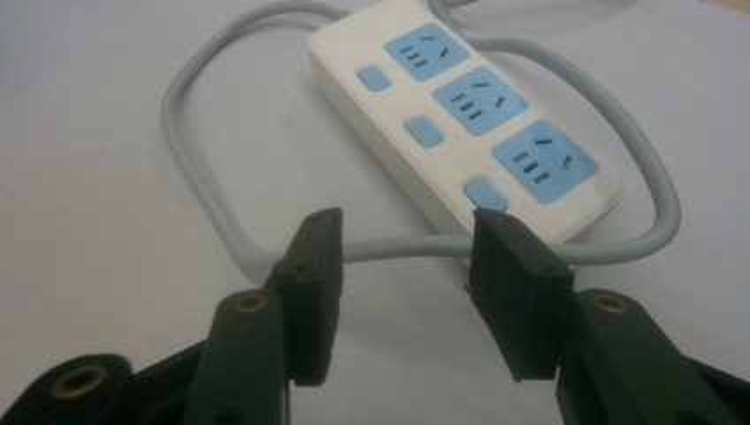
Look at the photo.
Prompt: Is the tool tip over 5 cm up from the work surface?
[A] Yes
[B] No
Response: [A] Yes

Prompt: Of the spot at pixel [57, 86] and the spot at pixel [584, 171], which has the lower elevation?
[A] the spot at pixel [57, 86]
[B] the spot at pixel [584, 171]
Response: [A] the spot at pixel [57, 86]

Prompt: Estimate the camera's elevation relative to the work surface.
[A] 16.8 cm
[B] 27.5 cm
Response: [A] 16.8 cm

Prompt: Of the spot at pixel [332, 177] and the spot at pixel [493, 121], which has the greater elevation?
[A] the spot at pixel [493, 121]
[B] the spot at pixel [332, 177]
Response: [A] the spot at pixel [493, 121]

